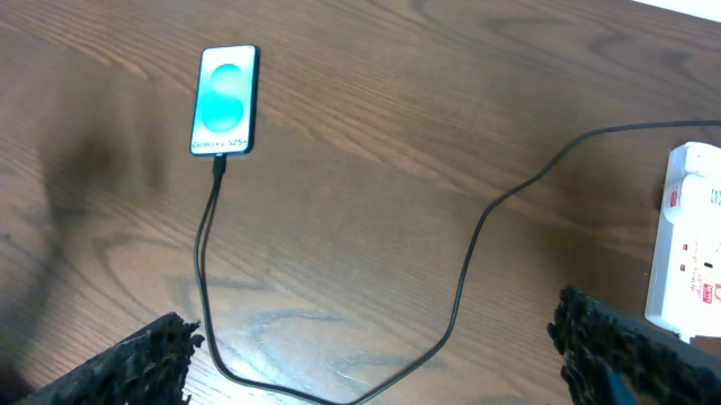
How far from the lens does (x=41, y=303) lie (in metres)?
0.41

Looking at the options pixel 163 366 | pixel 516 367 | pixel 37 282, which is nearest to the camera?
pixel 163 366

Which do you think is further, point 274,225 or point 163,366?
point 274,225

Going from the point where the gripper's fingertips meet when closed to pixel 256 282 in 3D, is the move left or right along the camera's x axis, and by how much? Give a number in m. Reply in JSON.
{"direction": "left", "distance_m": 0.110}

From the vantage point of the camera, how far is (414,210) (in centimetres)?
41.5

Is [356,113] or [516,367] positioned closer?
[516,367]

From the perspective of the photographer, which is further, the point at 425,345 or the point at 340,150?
the point at 340,150

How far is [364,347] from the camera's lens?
14.73 inches

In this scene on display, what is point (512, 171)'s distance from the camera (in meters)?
0.42

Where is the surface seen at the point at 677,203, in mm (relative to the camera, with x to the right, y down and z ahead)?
(318, 2, 359)

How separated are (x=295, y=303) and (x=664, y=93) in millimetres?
507

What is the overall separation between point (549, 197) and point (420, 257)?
6.40 inches

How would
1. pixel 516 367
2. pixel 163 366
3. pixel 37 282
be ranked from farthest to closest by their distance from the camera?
pixel 37 282, pixel 516 367, pixel 163 366

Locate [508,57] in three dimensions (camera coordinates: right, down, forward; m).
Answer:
(0.196, -0.185, 0.470)

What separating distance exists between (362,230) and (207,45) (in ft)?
1.10

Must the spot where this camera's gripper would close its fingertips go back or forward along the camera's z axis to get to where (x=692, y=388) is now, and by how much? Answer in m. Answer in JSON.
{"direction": "back", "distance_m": 0.039}

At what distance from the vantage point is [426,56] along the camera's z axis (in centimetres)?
47.6

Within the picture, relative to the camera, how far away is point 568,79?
1.498 ft

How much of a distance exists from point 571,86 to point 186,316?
530mm

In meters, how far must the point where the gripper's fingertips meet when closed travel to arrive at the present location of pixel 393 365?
0.30

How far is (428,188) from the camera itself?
42.2cm

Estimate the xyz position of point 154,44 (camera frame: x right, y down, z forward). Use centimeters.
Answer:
(-28.0, -21.6, 50.2)

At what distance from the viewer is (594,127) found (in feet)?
1.43

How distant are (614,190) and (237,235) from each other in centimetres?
43.2

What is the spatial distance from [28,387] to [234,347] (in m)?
0.22

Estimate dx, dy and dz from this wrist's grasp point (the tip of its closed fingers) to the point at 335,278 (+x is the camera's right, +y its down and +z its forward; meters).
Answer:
(-0.023, 0.050, 0.302)

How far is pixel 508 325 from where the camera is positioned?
1.226 feet
